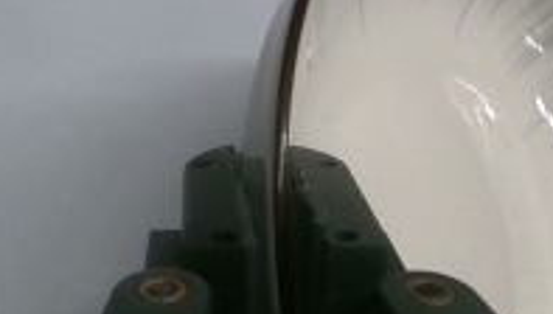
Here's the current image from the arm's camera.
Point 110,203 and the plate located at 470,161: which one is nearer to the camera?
point 110,203
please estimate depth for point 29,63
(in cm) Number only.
15.9
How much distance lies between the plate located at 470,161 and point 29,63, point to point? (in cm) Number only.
13.7
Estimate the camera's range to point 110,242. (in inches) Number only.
5.9
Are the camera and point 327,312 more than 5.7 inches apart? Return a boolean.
False
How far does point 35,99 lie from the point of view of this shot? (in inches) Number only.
6.1
